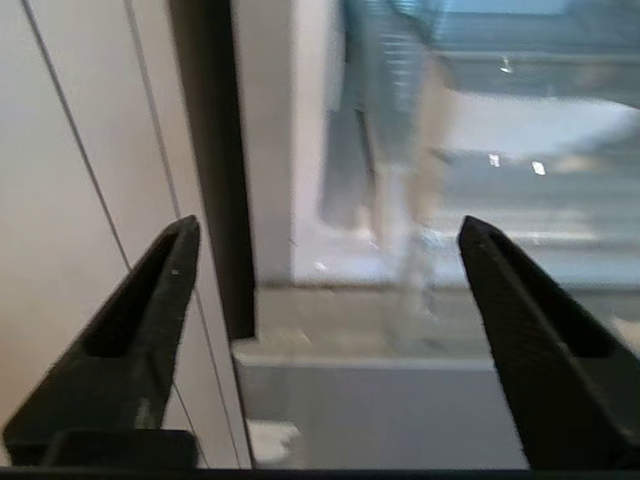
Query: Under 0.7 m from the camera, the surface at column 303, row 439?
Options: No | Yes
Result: Yes
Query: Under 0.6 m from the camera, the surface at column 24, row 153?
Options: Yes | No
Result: Yes
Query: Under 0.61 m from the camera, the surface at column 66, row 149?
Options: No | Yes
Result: Yes
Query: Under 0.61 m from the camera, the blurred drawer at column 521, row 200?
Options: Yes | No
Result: Yes
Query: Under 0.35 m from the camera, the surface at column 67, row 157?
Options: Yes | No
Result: Yes
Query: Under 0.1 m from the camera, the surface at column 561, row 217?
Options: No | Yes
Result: No
